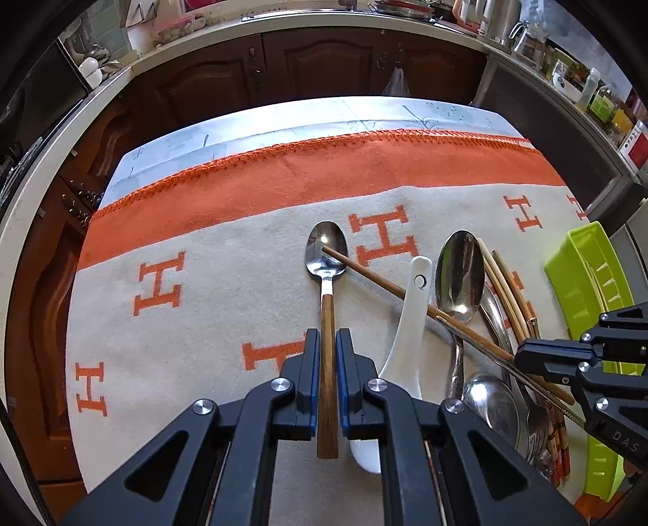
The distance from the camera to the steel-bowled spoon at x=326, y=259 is 16 cm.
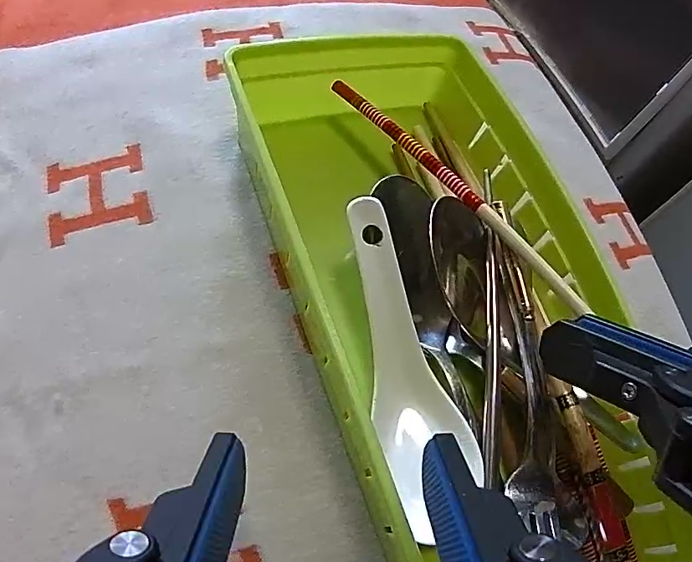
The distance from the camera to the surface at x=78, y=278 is 19 cm.
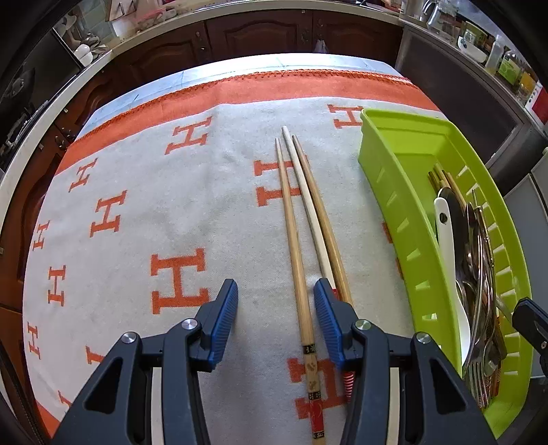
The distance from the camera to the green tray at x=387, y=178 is 12 cm.
